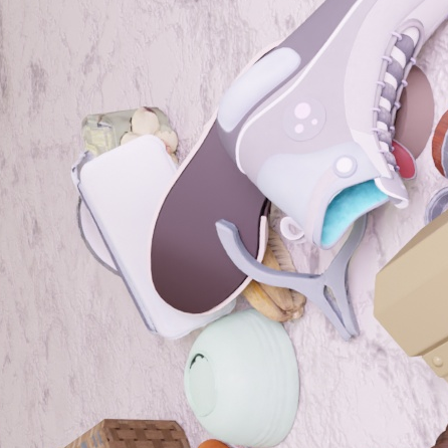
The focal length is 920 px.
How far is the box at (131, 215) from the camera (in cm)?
96.8
